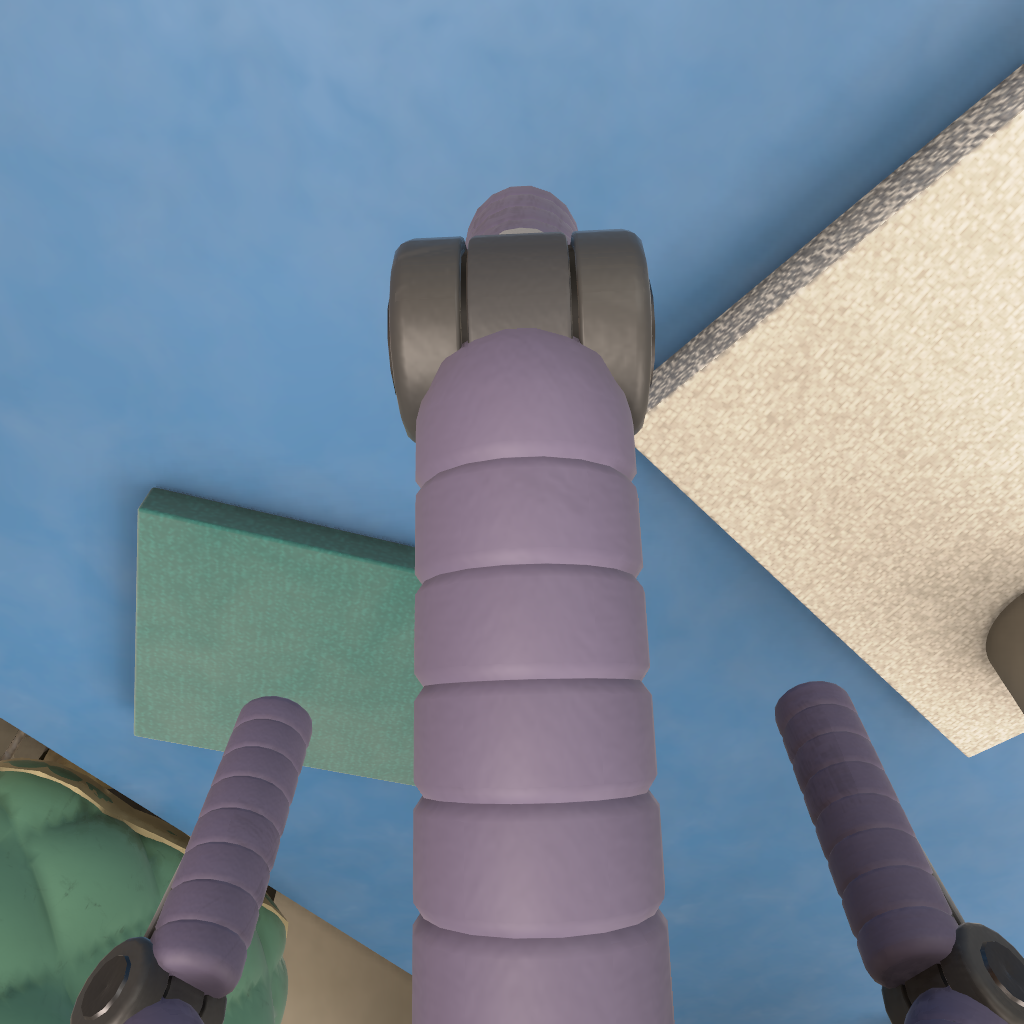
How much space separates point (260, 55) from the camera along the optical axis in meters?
0.281

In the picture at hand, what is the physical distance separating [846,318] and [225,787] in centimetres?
28.0

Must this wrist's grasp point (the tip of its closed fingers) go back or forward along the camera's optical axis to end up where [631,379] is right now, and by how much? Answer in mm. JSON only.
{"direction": "back", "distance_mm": 85}

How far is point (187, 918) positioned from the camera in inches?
4.40

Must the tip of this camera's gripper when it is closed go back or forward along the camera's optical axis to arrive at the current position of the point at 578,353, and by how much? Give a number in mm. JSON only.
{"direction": "back", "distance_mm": 86}

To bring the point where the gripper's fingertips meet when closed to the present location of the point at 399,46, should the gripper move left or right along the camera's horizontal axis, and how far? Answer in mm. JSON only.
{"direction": "left", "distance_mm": 44}

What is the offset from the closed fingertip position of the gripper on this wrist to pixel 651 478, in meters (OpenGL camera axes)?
(0.065, 0.030, -0.256)

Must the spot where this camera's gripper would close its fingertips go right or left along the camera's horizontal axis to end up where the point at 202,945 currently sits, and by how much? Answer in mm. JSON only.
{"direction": "left", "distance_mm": 47}

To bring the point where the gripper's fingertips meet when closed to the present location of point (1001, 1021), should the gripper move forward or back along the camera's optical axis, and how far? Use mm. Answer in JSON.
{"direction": "back", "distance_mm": 34}

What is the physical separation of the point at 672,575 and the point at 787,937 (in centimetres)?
42.9

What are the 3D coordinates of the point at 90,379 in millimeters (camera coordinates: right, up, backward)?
(-192, 60, -358)

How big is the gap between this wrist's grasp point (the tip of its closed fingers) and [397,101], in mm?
233

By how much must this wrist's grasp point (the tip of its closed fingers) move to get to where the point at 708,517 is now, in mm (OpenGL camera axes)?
(97, 10, -271)

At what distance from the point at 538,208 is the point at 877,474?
1.023 feet

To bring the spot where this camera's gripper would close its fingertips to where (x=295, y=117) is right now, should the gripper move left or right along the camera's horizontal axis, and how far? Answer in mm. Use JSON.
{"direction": "left", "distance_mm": 85}

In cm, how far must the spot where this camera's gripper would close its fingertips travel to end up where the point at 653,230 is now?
23.1

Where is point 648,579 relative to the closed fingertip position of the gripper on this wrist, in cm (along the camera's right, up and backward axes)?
(7.0, -2.4, -29.6)

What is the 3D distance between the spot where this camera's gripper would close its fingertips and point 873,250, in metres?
0.234

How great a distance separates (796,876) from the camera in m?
0.607

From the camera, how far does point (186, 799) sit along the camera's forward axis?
55.1cm
